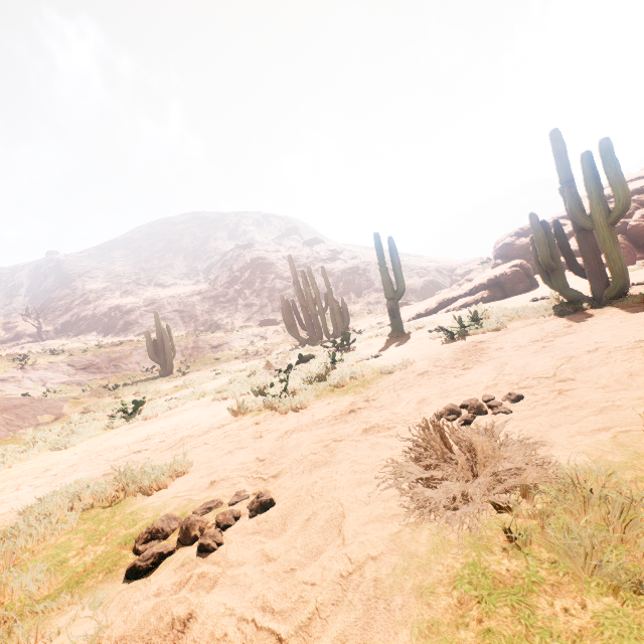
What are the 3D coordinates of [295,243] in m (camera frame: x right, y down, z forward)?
(-6.00, -17.77, 72.44)

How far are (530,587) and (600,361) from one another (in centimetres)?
301

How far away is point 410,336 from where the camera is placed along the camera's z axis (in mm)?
10031

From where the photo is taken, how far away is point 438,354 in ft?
19.5

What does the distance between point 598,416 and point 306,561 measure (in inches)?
83.5

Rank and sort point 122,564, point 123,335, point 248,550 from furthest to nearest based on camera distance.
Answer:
1. point 123,335
2. point 122,564
3. point 248,550

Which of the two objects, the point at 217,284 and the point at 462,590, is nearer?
the point at 462,590

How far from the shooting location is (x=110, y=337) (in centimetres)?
4819

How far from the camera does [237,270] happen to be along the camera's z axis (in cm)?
6112

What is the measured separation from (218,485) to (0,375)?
79.4ft

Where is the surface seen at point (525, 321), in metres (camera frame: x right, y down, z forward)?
(4.50, -0.01, 7.11)

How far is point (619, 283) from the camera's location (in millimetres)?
6266

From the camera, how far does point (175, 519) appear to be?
214cm

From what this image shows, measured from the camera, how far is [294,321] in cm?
1914

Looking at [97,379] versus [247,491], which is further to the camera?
[97,379]

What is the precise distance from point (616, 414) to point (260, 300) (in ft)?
167

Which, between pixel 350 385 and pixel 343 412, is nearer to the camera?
pixel 343 412

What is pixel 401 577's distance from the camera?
4.23 feet

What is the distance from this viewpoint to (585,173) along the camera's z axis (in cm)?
637

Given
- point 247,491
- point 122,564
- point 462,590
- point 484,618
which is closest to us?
point 484,618

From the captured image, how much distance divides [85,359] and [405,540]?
93.1ft

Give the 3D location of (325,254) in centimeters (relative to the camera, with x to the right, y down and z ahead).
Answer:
(68, -1310, 6209)

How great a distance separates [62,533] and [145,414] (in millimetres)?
5379
